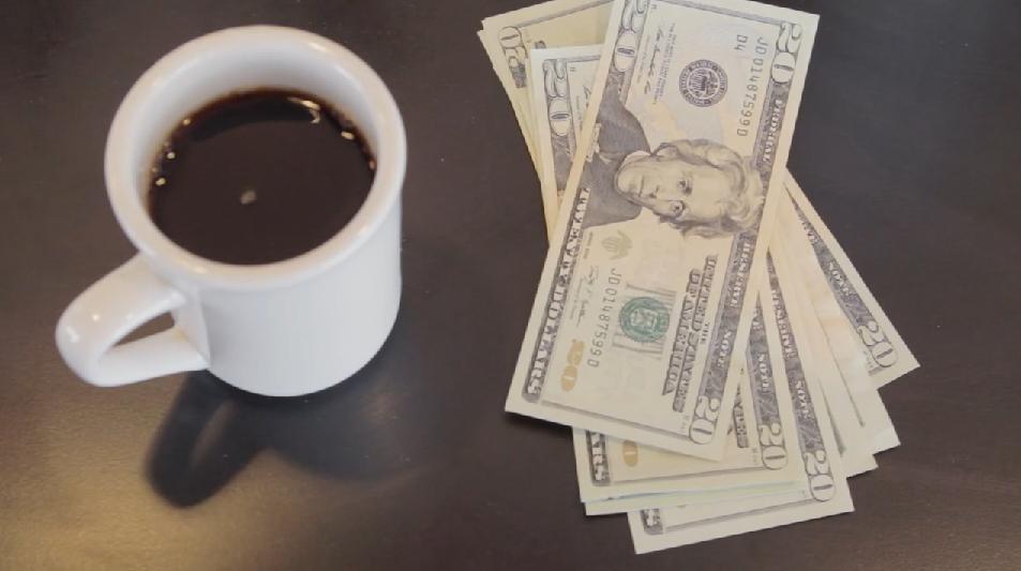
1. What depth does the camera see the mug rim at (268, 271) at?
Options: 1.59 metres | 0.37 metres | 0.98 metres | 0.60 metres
0.37 metres
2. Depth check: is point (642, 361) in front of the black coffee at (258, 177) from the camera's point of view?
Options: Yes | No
No
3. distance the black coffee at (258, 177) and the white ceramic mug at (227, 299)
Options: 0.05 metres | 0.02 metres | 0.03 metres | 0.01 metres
0.05 metres
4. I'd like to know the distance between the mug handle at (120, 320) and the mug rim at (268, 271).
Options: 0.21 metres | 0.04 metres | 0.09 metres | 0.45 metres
0.04 metres
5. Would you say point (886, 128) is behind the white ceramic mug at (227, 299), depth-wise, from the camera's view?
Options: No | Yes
Yes
